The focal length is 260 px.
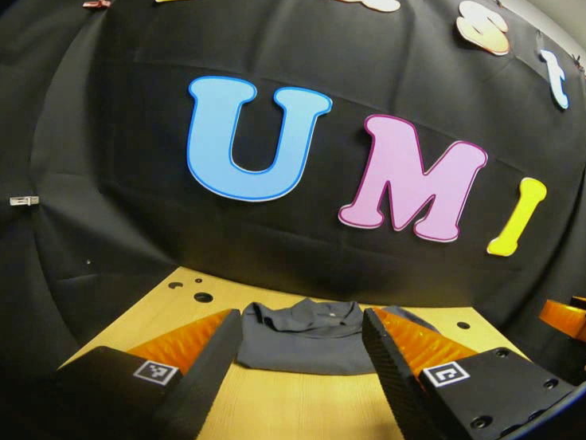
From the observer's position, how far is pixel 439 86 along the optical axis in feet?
1.478

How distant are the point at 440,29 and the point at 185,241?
95.9 centimetres

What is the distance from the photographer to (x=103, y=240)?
2.047ft

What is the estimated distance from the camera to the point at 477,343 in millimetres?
539

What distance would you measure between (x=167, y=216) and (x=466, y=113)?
0.837m

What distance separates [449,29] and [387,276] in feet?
2.624

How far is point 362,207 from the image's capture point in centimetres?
58.0

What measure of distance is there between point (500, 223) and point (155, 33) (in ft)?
3.675

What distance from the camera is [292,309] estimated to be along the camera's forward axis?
0.675 metres

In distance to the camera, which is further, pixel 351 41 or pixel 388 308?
pixel 388 308

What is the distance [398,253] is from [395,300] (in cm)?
21.2

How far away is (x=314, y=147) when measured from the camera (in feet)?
1.762

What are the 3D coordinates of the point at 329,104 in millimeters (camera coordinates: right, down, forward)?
(77, -282, 496)

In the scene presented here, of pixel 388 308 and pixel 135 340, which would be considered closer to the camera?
pixel 135 340

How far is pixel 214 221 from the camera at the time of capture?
637mm

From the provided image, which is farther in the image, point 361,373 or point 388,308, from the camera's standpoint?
point 388,308

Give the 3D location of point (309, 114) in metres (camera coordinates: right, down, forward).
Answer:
(0.034, -0.257, 0.505)

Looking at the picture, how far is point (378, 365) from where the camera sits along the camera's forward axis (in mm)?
104

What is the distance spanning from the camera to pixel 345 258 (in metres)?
0.658

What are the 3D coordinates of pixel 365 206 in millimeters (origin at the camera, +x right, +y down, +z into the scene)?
(168, -33, 578)

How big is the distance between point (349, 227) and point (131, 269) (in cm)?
68.1
